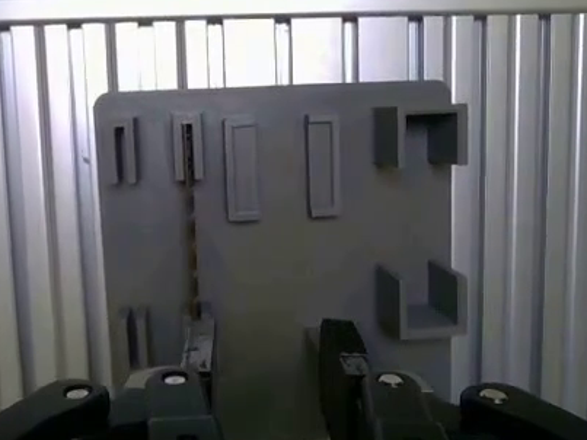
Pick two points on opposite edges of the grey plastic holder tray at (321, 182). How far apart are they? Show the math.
Physical size ≈ 21.3 cm
Edges: (279, 88), (293, 439)
Size in the image = √((293 - 279)² + (439 - 88)²) = 351 px
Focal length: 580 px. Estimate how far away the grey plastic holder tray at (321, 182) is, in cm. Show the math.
Depth = focal length · physical size / size in the image = 580 · 21.3 / 351 = 35.2 cm
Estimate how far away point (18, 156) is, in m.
0.331
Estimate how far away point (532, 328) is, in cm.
36.1
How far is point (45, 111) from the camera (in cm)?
32.9
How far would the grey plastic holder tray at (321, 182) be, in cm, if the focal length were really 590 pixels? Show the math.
Depth = focal length · physical size / size in the image = 590 · 21.3 / 351 = 35.8 cm
